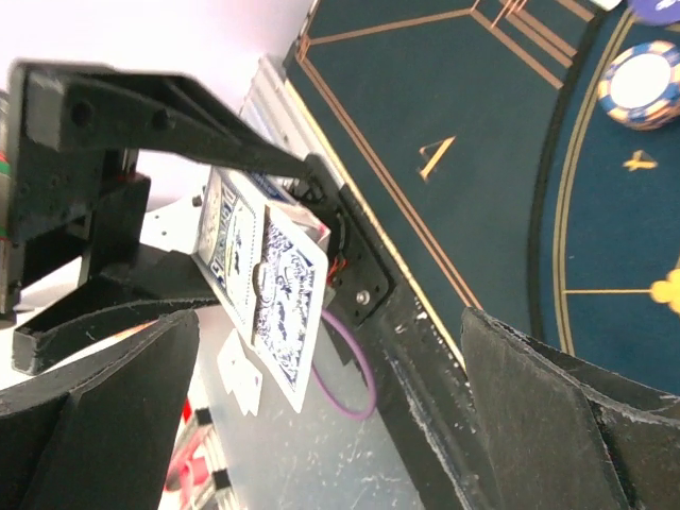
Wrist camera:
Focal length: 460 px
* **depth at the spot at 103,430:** 0.089 m
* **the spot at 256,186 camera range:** 0.187 m
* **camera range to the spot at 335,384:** 0.507 m
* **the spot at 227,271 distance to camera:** 0.209 m
